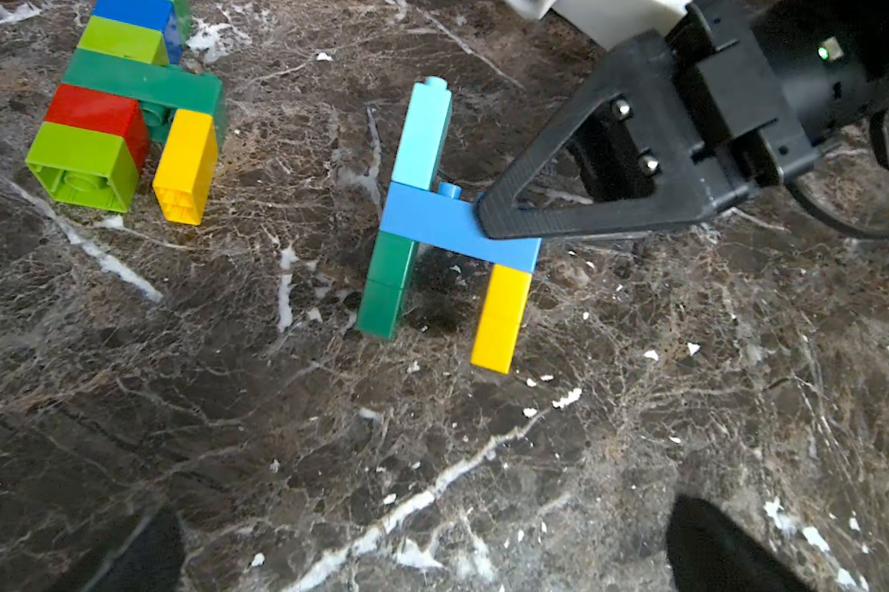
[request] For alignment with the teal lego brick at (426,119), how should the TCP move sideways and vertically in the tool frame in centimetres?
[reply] 0.4 cm right and 3.4 cm up to line up with the teal lego brick at (426,119).
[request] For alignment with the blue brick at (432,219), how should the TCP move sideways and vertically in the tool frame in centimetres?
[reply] 0.6 cm right and 0.2 cm up to line up with the blue brick at (432,219).
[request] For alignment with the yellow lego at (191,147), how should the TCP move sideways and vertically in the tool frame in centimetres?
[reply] 9.8 cm left and 2.0 cm up to line up with the yellow lego at (191,147).
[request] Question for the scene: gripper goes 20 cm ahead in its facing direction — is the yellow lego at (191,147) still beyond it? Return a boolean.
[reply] false
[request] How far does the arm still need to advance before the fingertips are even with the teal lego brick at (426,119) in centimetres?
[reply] Still 14.2 cm.
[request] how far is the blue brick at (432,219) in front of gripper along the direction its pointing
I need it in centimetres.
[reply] It's 12.1 cm.
